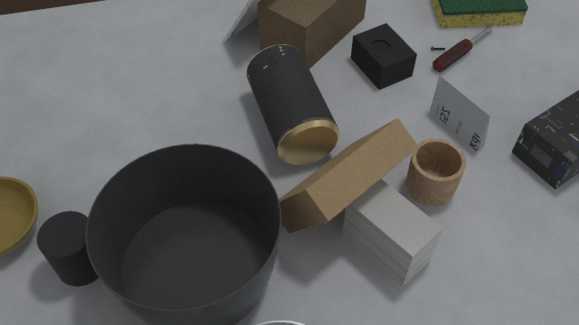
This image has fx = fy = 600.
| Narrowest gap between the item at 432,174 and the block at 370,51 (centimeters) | 11.4 |
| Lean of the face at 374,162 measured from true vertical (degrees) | 59 |
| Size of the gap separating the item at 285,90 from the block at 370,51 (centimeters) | 7.0 |
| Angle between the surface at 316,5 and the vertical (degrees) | 90 |
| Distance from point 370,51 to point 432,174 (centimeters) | 16.3 |
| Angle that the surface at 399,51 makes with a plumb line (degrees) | 90 |
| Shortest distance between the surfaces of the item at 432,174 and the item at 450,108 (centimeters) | 4.6 |
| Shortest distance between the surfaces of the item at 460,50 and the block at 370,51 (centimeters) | 2.6 |
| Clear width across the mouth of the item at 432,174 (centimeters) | 4.3 |
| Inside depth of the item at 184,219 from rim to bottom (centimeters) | 7.7 |
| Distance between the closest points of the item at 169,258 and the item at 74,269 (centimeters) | 0.7 |
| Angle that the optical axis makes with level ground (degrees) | 53 |
